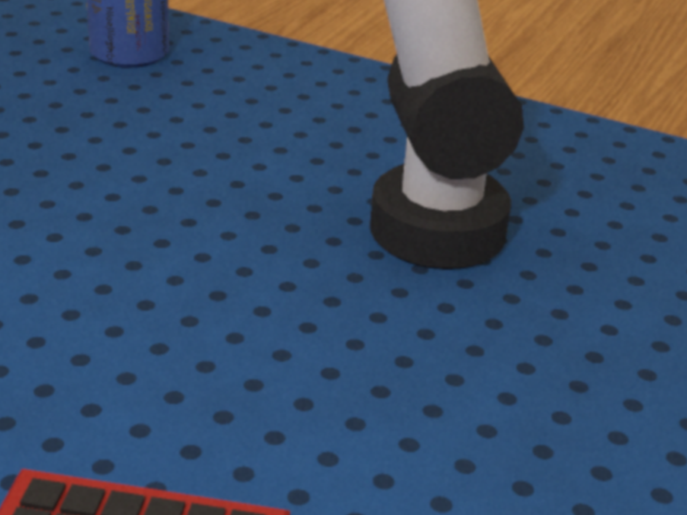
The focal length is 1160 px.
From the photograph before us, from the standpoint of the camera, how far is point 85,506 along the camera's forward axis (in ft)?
1.719

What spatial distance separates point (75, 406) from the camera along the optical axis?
607 millimetres

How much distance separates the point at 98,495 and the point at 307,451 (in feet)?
0.364

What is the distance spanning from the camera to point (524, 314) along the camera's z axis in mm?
703

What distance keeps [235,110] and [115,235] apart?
206mm

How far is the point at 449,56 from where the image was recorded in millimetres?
675

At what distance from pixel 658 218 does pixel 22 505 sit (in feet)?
1.596

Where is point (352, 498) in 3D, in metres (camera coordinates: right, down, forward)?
(0.004, 0.117, 0.563)

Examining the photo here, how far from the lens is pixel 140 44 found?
0.960 m

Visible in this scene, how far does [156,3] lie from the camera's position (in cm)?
95.2

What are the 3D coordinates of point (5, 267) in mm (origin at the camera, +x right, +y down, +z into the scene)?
(-209, 6, 712)

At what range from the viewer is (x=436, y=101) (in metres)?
0.677

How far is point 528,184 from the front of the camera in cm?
84.3

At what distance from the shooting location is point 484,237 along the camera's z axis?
73.1 centimetres

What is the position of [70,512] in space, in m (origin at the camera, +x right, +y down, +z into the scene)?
(-0.123, 0.115, 0.523)
